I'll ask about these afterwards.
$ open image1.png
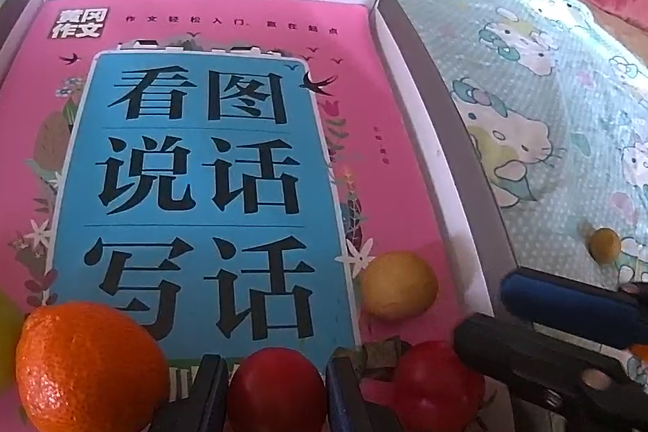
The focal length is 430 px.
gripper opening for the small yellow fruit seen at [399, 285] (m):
0.029
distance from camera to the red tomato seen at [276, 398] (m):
0.108
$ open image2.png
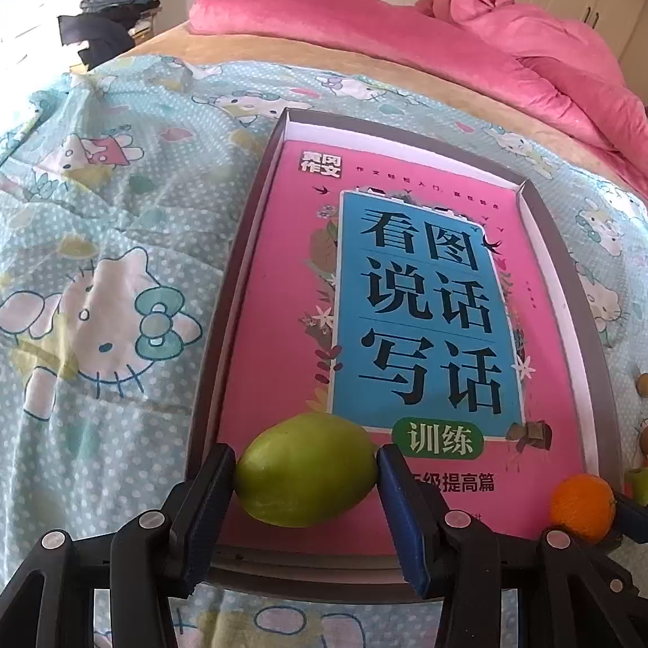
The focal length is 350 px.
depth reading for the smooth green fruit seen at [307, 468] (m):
0.105
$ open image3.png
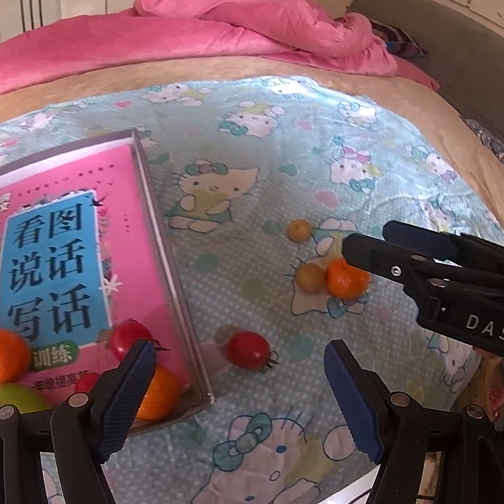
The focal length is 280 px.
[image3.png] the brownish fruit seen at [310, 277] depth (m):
0.241
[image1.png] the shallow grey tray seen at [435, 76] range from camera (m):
0.195
